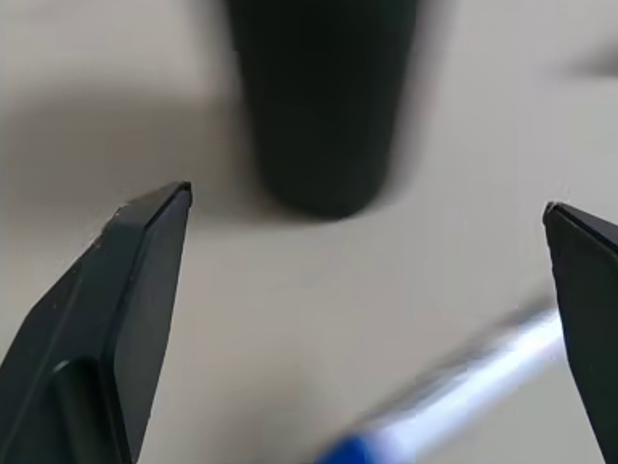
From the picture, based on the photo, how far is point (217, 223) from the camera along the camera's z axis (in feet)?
0.873

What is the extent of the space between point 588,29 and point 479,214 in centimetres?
13.3

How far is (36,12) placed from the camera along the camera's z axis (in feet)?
1.223

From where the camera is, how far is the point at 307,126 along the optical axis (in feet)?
0.693

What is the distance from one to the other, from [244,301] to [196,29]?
17.6cm

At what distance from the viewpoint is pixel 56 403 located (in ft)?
0.257

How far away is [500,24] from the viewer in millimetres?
322

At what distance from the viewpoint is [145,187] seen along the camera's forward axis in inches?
11.07

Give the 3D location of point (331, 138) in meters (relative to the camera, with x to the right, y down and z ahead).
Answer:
(0.008, -0.032, 0.216)

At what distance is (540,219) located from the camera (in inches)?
9.88

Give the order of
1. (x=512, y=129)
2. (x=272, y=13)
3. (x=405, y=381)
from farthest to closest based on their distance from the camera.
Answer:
(x=512, y=129)
(x=405, y=381)
(x=272, y=13)

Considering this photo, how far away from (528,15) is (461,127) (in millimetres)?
91

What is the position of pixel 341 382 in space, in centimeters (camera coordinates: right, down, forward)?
(1.1, 5.1, 22.2)

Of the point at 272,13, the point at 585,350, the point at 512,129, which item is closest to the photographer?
the point at 585,350

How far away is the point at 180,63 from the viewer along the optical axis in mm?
330

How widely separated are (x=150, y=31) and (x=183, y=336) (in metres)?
0.193

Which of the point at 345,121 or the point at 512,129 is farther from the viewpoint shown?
the point at 512,129

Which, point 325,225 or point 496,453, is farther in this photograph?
point 325,225

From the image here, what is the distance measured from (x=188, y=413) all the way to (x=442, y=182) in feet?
0.445

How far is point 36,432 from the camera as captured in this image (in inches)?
2.87

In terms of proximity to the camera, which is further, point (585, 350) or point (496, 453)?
point (496, 453)

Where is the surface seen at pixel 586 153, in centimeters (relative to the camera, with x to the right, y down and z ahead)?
(11.8, -3.4, 26.7)

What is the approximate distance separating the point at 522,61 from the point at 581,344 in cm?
22.7
